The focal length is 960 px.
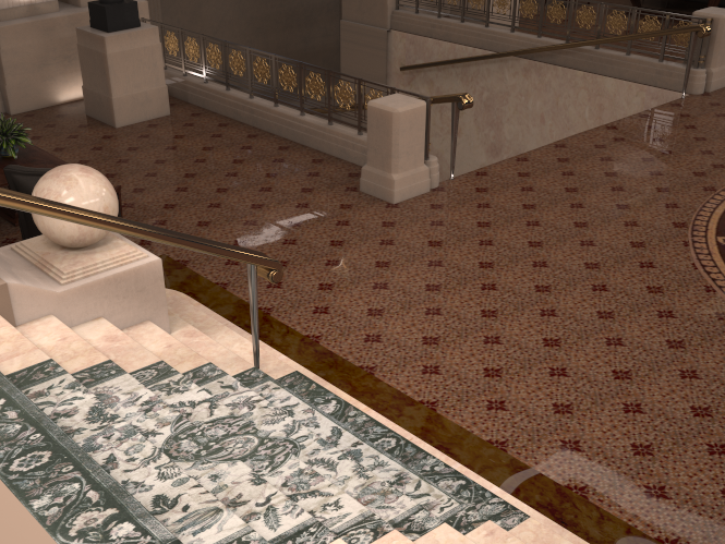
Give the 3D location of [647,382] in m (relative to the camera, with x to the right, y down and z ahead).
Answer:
(1.73, 0.68, 5.94)

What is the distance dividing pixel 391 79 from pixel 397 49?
46 centimetres

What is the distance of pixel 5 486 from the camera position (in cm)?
345

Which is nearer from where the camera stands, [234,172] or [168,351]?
[168,351]

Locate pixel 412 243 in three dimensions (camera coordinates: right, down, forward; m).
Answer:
(0.40, -0.22, 7.81)

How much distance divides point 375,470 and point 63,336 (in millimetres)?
1818

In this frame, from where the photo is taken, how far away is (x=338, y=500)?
399cm

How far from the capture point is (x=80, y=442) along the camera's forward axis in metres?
3.95

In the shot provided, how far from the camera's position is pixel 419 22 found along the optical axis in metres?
14.3

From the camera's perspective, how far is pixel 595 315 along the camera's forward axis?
6.71 m

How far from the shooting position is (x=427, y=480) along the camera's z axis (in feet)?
15.0

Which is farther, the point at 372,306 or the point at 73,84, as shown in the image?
the point at 73,84

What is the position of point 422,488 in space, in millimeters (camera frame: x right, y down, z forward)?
(288, 1028, 4508)

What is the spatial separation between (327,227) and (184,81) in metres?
4.20

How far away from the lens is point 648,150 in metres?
9.74

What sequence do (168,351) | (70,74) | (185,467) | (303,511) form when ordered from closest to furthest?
(303,511), (185,467), (168,351), (70,74)

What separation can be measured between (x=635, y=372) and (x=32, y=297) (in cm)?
363

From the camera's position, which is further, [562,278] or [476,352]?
[562,278]

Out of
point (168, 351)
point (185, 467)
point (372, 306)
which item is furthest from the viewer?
point (372, 306)

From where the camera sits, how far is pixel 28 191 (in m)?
7.00

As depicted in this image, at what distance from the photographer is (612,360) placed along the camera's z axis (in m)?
6.18

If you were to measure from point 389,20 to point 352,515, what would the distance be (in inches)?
463

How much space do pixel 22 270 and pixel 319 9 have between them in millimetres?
18666
